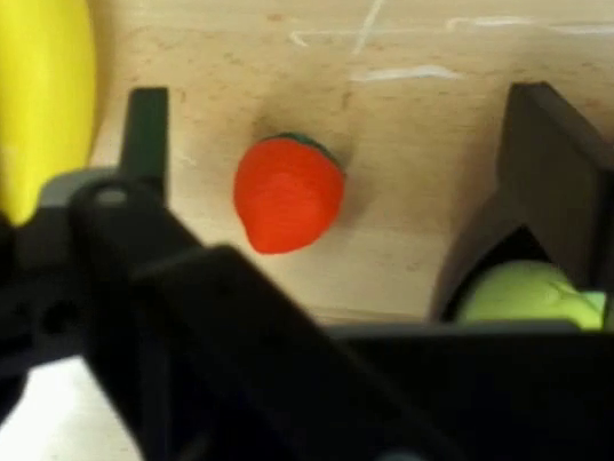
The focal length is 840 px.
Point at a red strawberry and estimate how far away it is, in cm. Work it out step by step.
Pixel: (287, 196)
Opposite edges: (268, 137), (310, 244)
Apparent size = sqrt((310 - 268)**2 + (244 - 137)**2) = 115 px
True size ~ 4.5 cm
Depth = focal length * true size / apparent size = 840 * 4.5 / 115 = 32.9 cm
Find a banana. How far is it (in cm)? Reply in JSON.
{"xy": [37, 28], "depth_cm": 30.7}
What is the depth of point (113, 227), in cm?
10.6
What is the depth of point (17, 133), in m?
0.319
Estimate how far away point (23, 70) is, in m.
0.310
